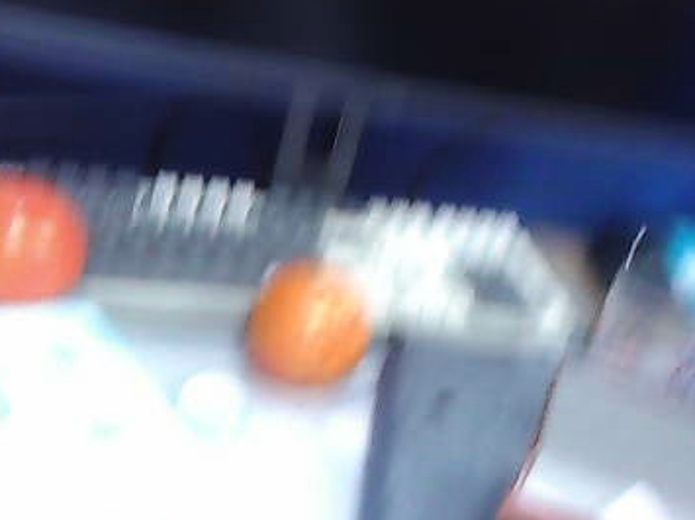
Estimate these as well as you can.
### Please verify whether the lens is less than 1 m from the surface at <625, 460>. (yes/no)
yes

### Tell me the distance between the camera and the surface at <98, 476>. [m] No need to be exact. Digits only.
0.38

### Pick the nearer of the surface at <210, 235> and the surface at <682, 221>.
surface at <210, 235>

### quick check: the surface at <431, 153> or the surface at <627, 10> closer to cam?
surface at <627, 10>

### Work out how far the surface at <6, 55> is from the camera's viewpoint. [m] No need to be exact. Digits only.
0.64

